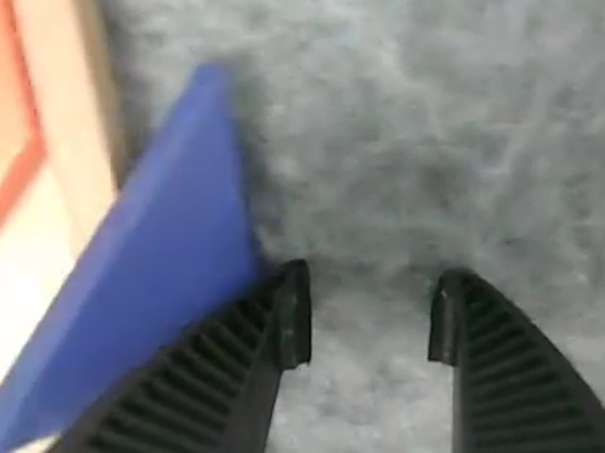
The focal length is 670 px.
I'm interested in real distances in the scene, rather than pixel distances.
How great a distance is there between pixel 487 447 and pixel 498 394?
10mm

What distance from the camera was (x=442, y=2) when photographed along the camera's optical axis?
0.106 metres

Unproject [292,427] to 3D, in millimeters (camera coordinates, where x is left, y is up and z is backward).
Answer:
(2, -39, -134)

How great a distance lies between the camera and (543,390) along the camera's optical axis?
9.4 cm

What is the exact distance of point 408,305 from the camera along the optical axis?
0.407 ft

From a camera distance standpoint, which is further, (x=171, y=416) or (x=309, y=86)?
(x=309, y=86)

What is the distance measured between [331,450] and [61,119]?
0.080 metres

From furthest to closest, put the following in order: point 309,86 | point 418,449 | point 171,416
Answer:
1. point 418,449
2. point 309,86
3. point 171,416

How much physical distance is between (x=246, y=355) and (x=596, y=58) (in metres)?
0.075

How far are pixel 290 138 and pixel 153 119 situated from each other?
0.078 feet

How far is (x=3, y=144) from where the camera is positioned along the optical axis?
110 millimetres

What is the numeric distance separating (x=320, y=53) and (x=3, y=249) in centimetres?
6.6

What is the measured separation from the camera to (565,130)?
11.2 cm

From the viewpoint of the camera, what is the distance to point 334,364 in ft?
0.423

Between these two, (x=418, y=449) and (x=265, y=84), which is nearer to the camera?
(x=265, y=84)

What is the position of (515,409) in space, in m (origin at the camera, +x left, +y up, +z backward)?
(-0.029, -0.025, -0.091)

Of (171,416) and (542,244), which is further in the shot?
(542,244)

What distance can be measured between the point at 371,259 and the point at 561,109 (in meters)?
0.042

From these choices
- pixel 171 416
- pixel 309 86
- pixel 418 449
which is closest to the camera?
pixel 171 416

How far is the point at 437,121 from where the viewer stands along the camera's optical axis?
0.370ft

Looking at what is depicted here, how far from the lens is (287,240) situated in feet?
0.398

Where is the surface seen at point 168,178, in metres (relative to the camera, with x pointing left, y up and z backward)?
(0.021, 0.007, -0.104)

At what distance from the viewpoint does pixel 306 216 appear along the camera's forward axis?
12.0cm
